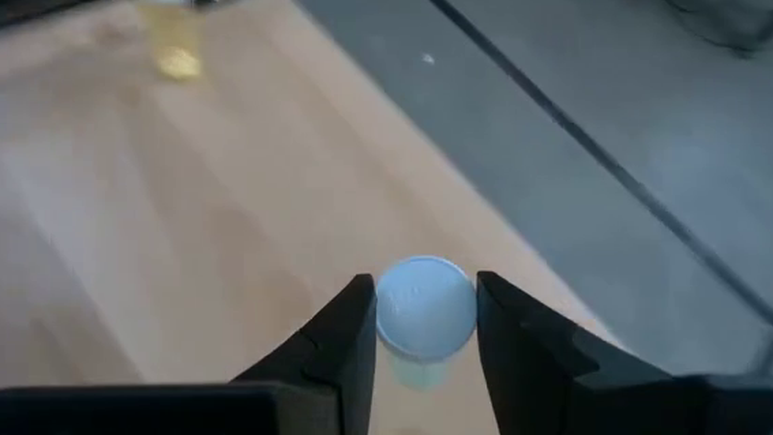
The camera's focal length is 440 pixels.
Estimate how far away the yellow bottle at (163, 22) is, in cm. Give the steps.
Real span ≈ 2.6 cm
Edges: (146, 28), (195, 12)
Apparent span = √((195 − 146)² + (28 − 12)²) = 52 px
Distance from the camera = focal length × real span ÷ apparent span = 440 × 2.6 ÷ 52 = 22.0 cm
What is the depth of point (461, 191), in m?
0.267
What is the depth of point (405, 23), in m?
1.774
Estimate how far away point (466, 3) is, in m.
1.926
